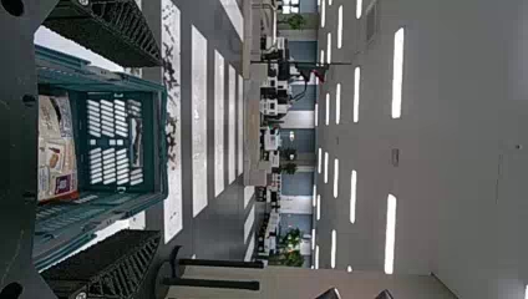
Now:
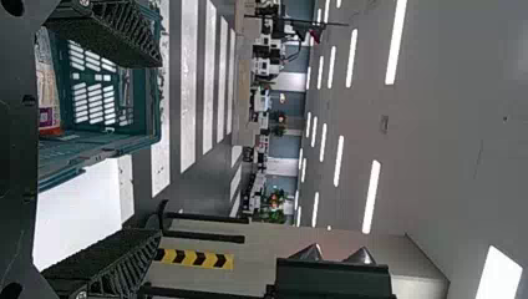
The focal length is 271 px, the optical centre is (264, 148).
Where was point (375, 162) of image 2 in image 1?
[390, 196]
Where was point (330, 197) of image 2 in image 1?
[348, 235]
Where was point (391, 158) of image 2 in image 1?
[407, 191]
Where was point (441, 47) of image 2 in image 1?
[442, 80]
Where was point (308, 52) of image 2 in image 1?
[314, 91]
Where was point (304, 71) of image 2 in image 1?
[312, 108]
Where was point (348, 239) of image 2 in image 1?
[368, 282]
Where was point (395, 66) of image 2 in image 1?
[400, 100]
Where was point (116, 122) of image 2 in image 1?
[127, 182]
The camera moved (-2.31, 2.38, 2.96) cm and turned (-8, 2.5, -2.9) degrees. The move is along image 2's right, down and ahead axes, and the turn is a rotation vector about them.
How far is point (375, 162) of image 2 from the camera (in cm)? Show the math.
Same point in image 1: (390, 196)
Lens distortion: small
With the camera's turn undone = (390, 196) rotated by (8, -2.5, 2.9) degrees = (372, 163)
Disparity in x = 372 - 375 = -3 px, too small to triangulate
Estimated depth: about 421.9 cm
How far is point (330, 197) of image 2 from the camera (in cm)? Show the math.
Same point in image 1: (348, 235)
Lens distortion: small
With the camera's turn undone = (348, 235) rotated by (8, -2.5, 2.9) degrees = (329, 198)
Disparity in x = 329 - 330 = -1 px, too small to triangulate
Estimated depth: about 709.6 cm
